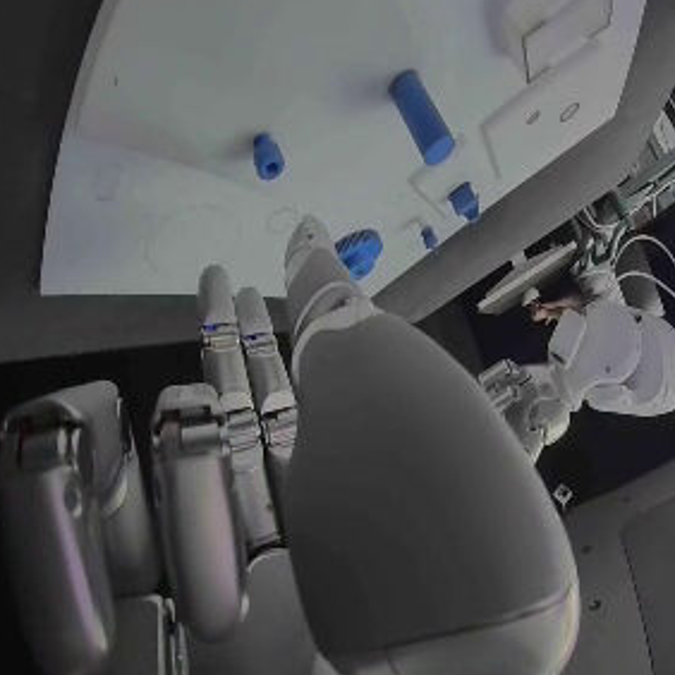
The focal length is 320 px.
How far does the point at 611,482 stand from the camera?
210.1cm

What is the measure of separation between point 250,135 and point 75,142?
3.16 inches

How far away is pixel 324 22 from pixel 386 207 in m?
0.161

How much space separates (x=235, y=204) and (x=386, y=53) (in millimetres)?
108

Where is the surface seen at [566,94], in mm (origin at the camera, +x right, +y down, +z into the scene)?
(184, -160, 194)

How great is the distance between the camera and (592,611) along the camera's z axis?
135.7 centimetres

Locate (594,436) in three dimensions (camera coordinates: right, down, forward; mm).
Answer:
(2297, 689, 2264)

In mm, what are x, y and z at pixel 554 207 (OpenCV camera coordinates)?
(393, -194, 491)

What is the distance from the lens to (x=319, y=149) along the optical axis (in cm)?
17.3

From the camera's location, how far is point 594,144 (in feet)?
1.052

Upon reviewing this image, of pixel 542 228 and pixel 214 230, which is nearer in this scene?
pixel 214 230

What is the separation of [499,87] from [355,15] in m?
0.125

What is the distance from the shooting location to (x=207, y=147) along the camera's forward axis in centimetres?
13.2

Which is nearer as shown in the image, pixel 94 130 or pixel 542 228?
pixel 94 130

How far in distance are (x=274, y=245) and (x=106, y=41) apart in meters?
0.169

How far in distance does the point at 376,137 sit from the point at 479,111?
0.083 m

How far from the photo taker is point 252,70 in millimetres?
113

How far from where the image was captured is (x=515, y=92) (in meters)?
0.188

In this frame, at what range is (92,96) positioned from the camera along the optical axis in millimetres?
84

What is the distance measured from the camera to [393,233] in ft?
1.025

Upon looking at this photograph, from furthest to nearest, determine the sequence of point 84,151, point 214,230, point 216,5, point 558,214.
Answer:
point 558,214 > point 214,230 > point 84,151 > point 216,5

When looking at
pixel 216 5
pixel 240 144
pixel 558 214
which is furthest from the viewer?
pixel 558 214
